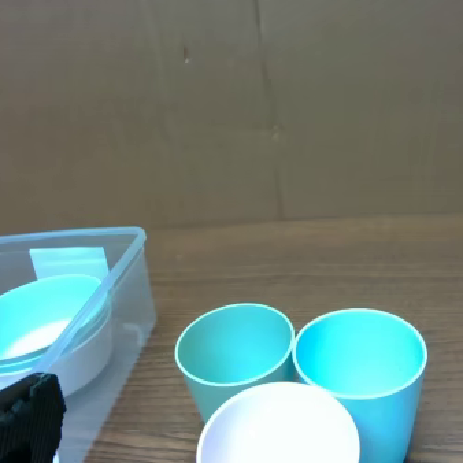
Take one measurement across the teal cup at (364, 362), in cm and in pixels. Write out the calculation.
Real size ≈ 8.6 cm
Edges: (335, 312), (408, 440)
Size in the image = sqrt((408 - 335)^2 + (440 - 312)^2) = 147 px
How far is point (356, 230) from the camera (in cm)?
58.5
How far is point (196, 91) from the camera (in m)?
0.57
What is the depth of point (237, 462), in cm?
21.2
